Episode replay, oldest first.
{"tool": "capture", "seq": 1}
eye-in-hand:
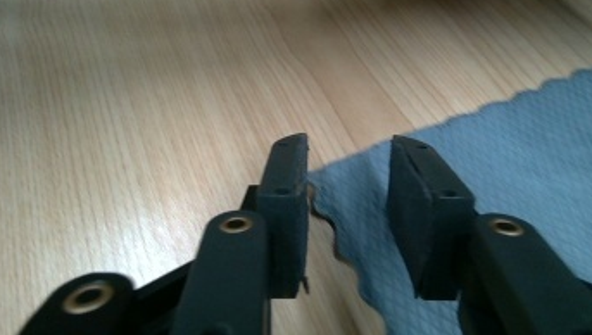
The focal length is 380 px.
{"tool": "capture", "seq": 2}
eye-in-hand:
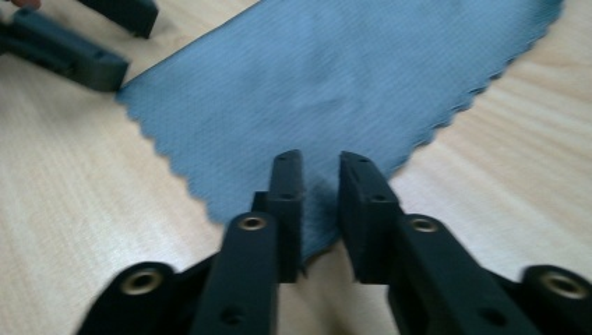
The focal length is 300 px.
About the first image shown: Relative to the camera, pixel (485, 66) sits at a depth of 5.4 in.
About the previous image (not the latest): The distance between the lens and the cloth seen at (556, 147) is 4.7 in.
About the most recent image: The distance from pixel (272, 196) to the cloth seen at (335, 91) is 3.3 in.
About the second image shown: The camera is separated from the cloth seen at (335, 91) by 5.5 in.
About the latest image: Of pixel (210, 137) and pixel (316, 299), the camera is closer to pixel (316, 299).
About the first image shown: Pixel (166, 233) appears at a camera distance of 4.3 in.
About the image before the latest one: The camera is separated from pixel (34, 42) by 5.8 in.
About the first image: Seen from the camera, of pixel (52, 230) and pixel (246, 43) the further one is pixel (246, 43).
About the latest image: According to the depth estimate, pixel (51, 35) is 4.7 in from the camera.
